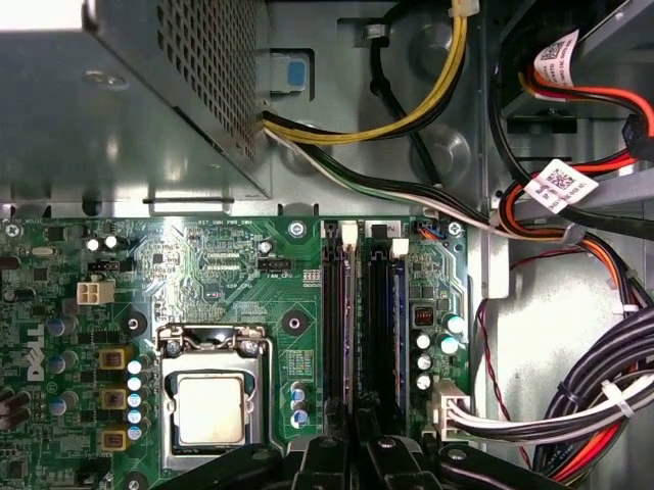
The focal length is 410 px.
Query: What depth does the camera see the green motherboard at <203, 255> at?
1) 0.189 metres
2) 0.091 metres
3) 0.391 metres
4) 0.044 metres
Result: 1
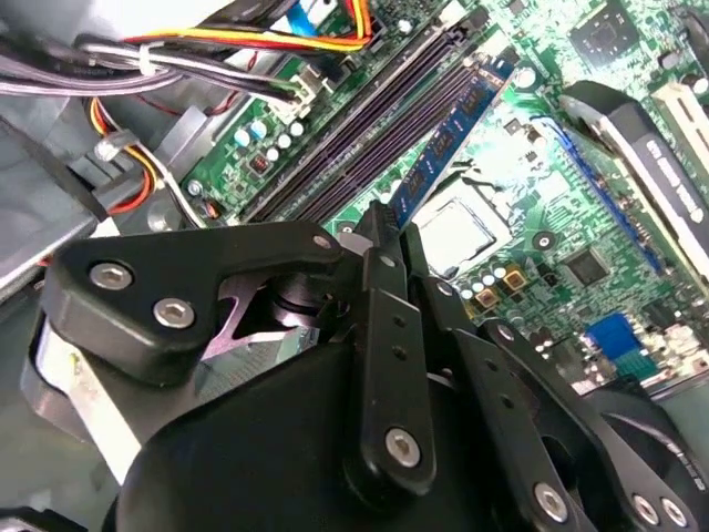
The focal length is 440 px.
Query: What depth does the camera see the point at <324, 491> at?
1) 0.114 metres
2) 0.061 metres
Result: 2
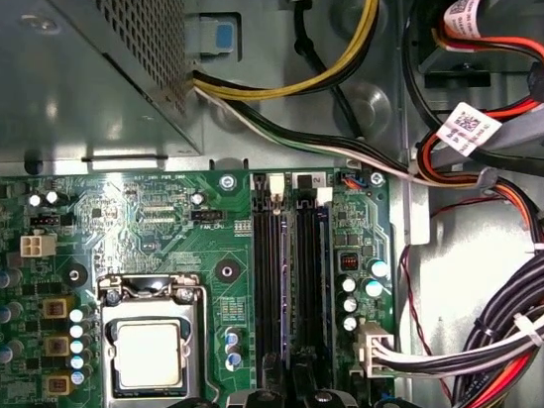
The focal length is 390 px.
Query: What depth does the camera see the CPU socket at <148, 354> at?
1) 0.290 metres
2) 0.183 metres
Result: 2
